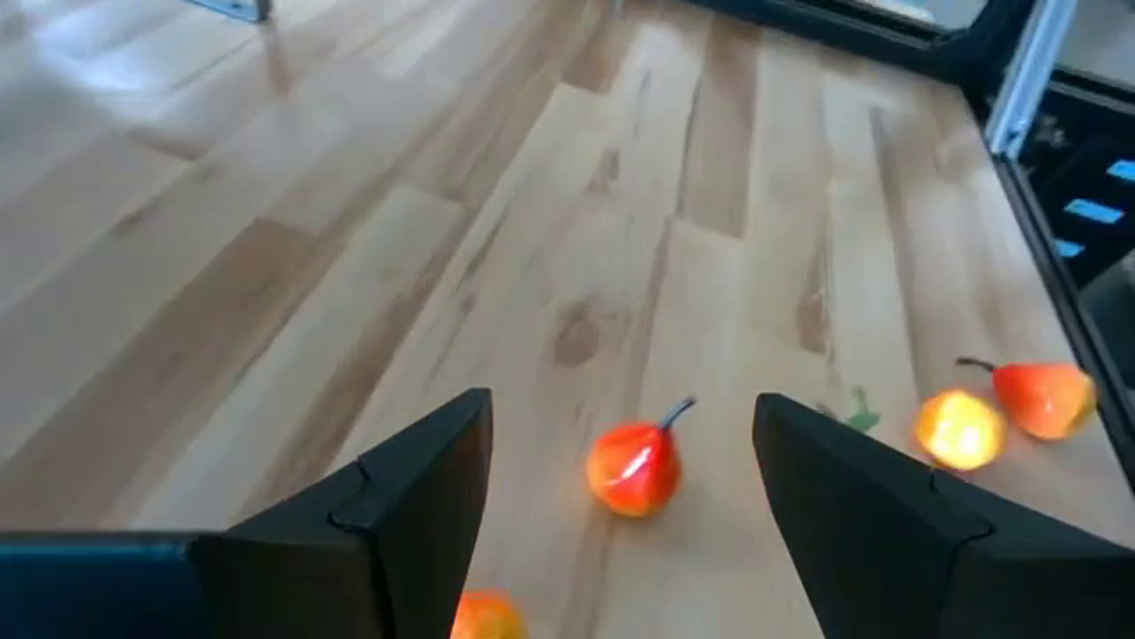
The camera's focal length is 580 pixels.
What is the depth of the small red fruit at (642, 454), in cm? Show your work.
Actual size ~ 2.9 cm
Endpoints: (593, 445), (679, 461)
Size in pixels = sqrt((679 - 593)**2 + (461 - 445)**2) = 87 px
Distance = focal length * actual size / size in pixels = 580 * 2.9 / 87 = 19.3 cm
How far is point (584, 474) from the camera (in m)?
0.205
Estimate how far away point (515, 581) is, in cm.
17.8
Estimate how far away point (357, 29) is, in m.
0.369
